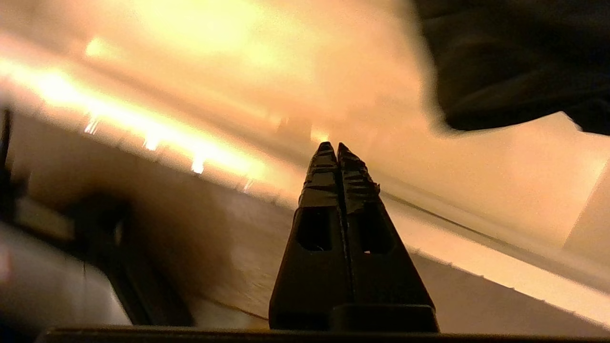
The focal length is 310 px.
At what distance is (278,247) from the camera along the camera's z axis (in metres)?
0.617

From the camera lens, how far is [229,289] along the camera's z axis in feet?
2.023

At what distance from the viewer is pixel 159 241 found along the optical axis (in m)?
0.621

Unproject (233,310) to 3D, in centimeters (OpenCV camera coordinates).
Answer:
(-14.8, 27.8, 61.7)

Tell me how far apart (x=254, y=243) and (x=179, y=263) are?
6.20 inches

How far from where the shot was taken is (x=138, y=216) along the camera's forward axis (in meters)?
0.617

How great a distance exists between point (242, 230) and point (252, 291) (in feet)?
0.407

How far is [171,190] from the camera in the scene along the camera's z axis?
2.010 feet

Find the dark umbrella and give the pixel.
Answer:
(514,62)

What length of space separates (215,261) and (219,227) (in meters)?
0.068

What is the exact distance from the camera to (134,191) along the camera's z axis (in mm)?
611

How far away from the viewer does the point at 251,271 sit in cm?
61.8

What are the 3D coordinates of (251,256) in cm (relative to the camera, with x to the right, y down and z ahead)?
(-11.1, 16.9, 62.1)

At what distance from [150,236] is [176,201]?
0.091 meters

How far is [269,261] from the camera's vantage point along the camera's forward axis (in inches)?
24.36
